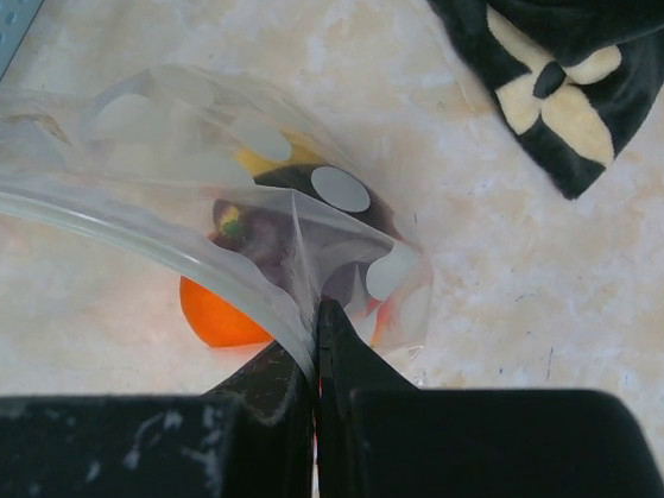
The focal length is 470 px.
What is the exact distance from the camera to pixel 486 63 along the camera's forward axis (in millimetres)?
314

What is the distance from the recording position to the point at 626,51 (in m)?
0.299

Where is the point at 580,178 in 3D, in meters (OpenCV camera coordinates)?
(0.178, -0.050, 0.330)

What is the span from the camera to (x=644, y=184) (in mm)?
350

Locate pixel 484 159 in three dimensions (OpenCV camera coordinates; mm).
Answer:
(110, -65, 335)

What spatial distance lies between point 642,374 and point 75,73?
0.468 metres

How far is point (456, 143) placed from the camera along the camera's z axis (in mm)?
332

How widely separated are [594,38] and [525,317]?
19.4cm

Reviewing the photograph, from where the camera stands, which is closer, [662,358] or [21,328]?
[21,328]

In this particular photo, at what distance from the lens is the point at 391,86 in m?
0.325

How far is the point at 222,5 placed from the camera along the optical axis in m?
0.309

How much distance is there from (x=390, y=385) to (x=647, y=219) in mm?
361

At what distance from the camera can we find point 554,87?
12.83 inches

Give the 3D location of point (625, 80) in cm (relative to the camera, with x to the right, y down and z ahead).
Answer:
(20.0, -11.5, 31.2)

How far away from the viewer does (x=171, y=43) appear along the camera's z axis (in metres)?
0.307

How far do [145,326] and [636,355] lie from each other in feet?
1.208

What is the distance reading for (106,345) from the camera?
31.8 cm

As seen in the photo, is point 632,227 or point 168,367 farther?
point 632,227

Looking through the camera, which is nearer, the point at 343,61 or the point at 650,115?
the point at 343,61

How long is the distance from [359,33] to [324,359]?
0.284 m

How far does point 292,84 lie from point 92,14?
0.139 meters
